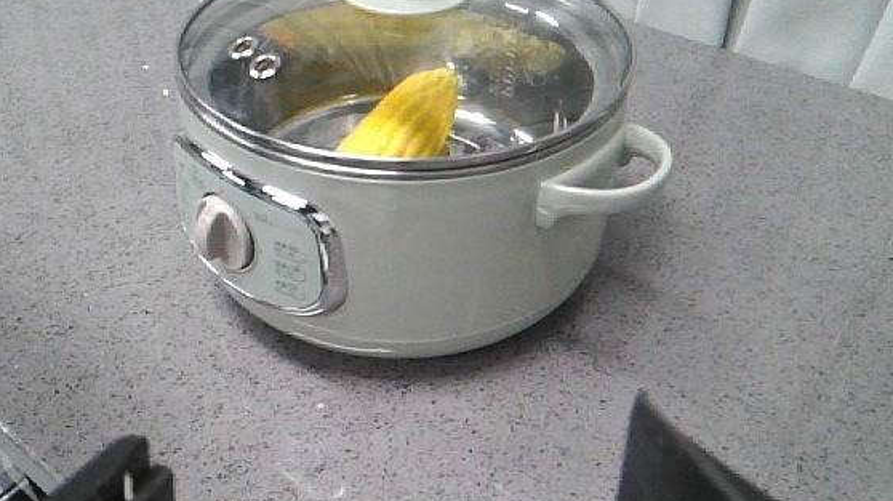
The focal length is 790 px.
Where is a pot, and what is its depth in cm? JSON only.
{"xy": [375, 256], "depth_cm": 35.9}
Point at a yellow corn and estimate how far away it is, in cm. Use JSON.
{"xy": [407, 125], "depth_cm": 44.5}
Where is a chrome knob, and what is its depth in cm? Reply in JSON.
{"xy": [223, 237], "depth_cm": 37.9}
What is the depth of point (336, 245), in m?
0.356
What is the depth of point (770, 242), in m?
0.510
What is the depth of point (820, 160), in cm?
57.8
